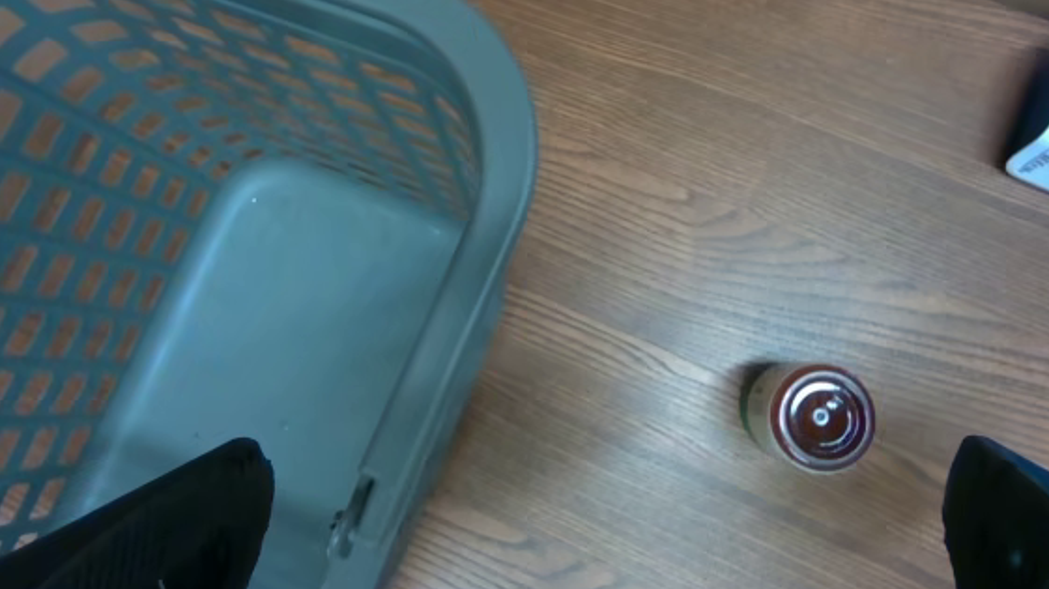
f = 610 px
[request] How wide should I open the fingers to get around the brown-lidded jar?
[reply] 7.9 cm
[request] depth from camera for the brown-lidded jar
[reply] 36.5 cm
[request] Estimate the distance from the camera to the grey plastic basket.
[reply] 41.5 cm
